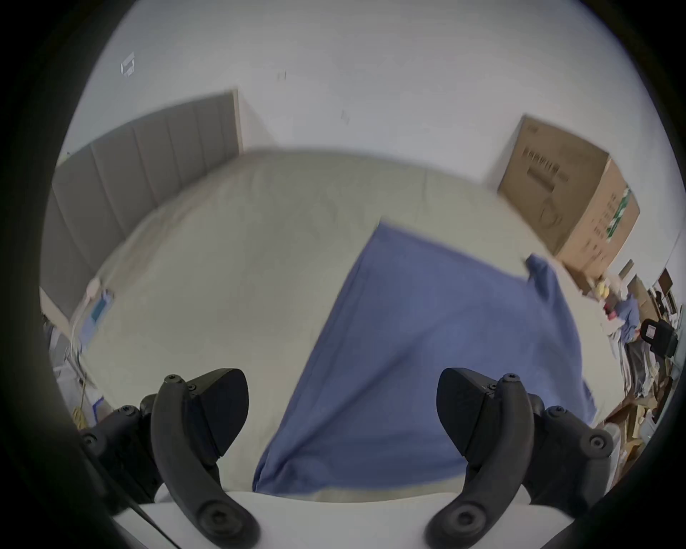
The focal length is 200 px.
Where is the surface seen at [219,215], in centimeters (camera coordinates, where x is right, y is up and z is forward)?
(-33.7, 16.2, 46.8)

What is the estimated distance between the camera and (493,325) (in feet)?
1.008

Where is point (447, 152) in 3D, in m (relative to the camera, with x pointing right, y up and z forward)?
(0.544, 0.643, 0.848)

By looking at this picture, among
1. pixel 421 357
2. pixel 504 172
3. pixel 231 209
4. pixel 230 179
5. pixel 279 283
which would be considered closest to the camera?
pixel 421 357

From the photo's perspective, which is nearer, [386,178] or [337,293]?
[337,293]

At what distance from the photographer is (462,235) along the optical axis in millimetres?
501

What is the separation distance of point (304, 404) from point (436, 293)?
0.926ft

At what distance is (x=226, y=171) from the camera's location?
27.97 inches

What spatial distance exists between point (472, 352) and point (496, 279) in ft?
0.718

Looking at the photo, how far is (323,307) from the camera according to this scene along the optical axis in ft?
1.029

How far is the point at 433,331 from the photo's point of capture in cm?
29.5

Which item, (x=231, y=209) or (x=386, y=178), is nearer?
(x=231, y=209)

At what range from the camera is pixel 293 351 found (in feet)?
0.856

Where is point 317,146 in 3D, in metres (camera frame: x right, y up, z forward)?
(-0.137, 0.681, 0.924)

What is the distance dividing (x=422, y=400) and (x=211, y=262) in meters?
0.438

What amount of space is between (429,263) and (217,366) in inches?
16.46

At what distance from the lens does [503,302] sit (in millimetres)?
343

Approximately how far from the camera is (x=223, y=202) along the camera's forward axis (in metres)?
0.514

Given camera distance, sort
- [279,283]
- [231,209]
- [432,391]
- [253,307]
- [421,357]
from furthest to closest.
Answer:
[231,209]
[279,283]
[253,307]
[421,357]
[432,391]

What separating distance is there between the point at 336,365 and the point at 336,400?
0.158 ft

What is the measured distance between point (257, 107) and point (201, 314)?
1.088m

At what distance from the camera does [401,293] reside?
13.42 inches

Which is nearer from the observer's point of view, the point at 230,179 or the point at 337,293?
the point at 337,293
